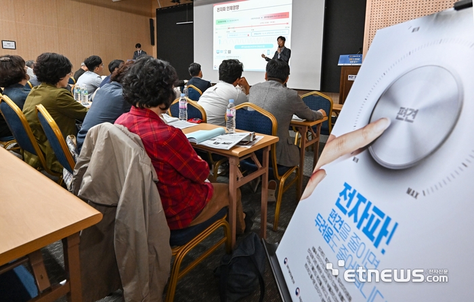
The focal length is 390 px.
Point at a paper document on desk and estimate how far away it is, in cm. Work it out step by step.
Position in the image: (225, 140)
Endpoints: (198, 144), (250, 134)
Apparent size = √((250 - 198)² + (144 - 134)²) = 53 px
Actual size ≈ 30.1 cm
Depth = focal length · actual size / apparent size = 390 · 30.1 / 53 = 221.5 cm
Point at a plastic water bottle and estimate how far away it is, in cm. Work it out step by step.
Position in the image: (231, 117)
Endpoints: (231, 99), (231, 133)
Apparent size = 133 - 99 = 34 px
Actual size ≈ 23.3 cm
Depth = focal length · actual size / apparent size = 390 · 23.3 / 34 = 267.3 cm
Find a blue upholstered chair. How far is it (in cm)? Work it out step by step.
Position in the image: (269, 128)
Endpoints: (248, 103), (277, 225)
Apparent size = √((277 - 248)² + (225 - 103)²) = 125 px
Actual size ≈ 85.4 cm
Depth = focal length · actual size / apparent size = 390 · 85.4 / 125 = 266.4 cm
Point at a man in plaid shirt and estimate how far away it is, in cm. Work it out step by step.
Position in the image: (170, 148)
Endpoints: (134, 63), (203, 221)
Apparent size = √((203 - 134)² + (221 - 63)²) = 172 px
Actual size ≈ 82.9 cm
Depth = focal length · actual size / apparent size = 390 · 82.9 / 172 = 188.0 cm
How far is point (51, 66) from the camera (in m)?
2.796
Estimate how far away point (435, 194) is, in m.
1.036
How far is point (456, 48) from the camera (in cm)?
107.7
